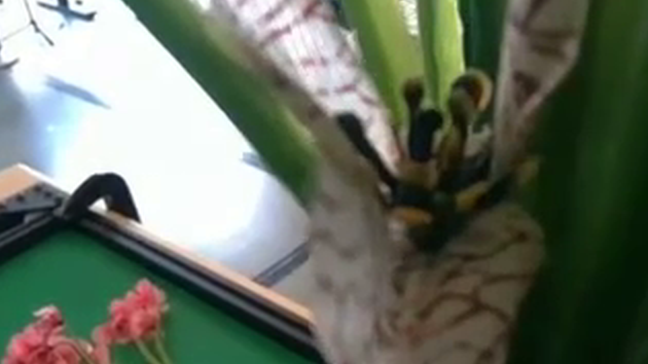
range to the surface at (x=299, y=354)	494 mm
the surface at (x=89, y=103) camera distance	3223 mm
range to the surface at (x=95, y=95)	3316 mm
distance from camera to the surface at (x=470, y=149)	68 mm
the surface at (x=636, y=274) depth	61 mm
